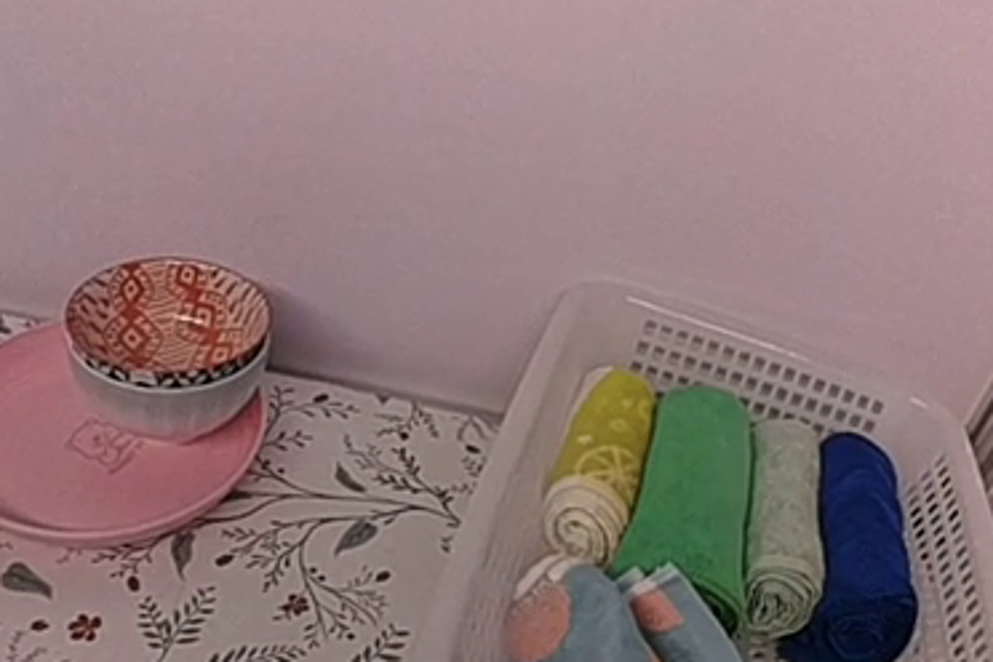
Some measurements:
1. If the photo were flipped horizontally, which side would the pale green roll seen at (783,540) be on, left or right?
left
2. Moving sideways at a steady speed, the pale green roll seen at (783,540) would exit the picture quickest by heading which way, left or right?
right
